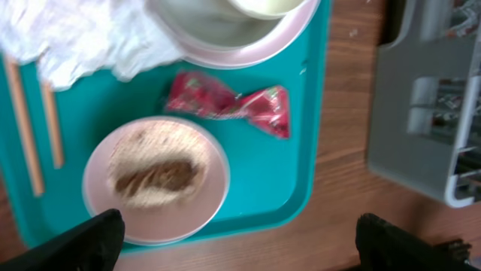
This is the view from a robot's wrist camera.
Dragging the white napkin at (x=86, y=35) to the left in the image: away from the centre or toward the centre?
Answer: Away from the centre
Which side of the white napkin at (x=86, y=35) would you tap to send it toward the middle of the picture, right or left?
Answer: Left
